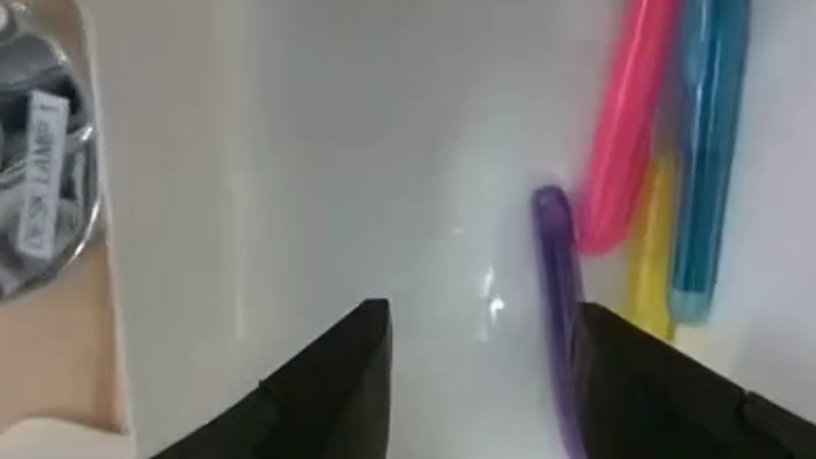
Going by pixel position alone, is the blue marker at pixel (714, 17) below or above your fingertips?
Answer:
above
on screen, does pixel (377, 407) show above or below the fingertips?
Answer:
below
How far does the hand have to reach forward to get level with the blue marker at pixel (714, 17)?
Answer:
6.4cm
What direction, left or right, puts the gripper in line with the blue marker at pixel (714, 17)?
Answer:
right
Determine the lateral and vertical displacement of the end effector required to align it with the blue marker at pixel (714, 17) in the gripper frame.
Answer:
5.4cm to the right and 4.6cm up
